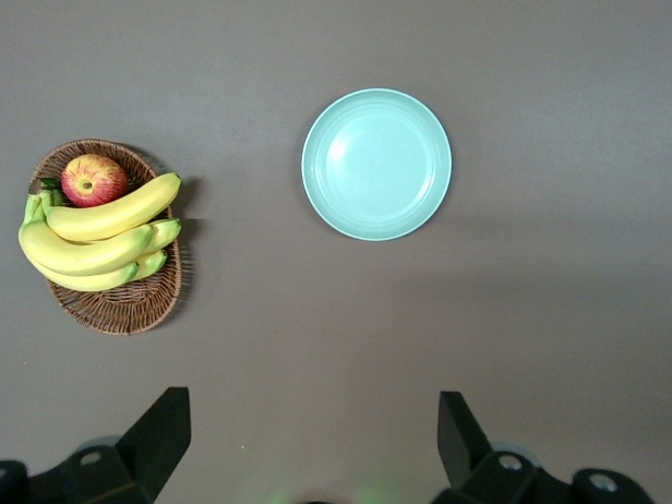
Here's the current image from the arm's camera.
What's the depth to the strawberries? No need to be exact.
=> no strawberries in view
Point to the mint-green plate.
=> [376, 165]
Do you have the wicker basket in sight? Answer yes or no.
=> yes
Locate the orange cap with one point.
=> not in view
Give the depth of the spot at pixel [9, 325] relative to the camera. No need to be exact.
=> 26 in
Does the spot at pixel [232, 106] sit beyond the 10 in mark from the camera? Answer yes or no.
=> yes
